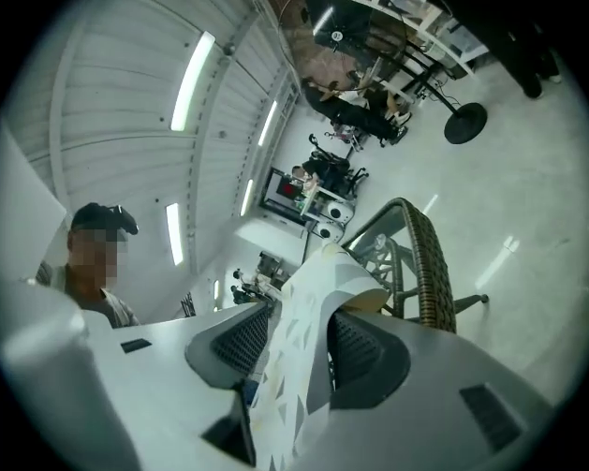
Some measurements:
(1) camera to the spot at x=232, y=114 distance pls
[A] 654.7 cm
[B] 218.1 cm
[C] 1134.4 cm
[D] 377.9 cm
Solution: B
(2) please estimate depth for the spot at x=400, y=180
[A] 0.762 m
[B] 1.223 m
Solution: B
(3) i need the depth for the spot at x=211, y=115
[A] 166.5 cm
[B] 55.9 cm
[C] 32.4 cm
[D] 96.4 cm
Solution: A
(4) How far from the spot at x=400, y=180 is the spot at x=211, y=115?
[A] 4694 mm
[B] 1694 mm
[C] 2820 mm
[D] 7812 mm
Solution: C
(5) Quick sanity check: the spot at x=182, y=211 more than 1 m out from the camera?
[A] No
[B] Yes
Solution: B
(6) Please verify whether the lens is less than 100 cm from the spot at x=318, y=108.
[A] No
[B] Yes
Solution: A
